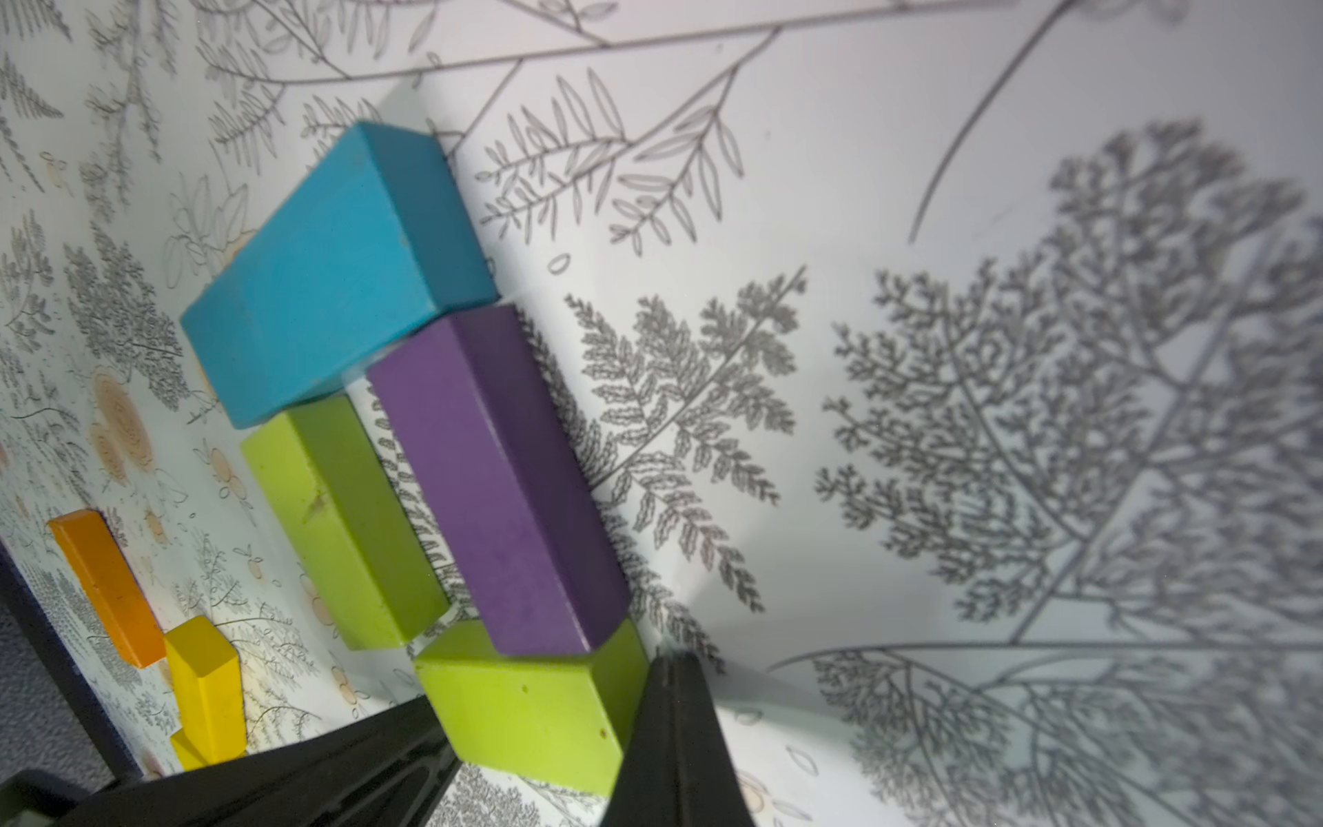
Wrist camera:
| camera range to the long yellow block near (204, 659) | 0.211 m. |
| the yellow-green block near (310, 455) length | 0.058 m. |
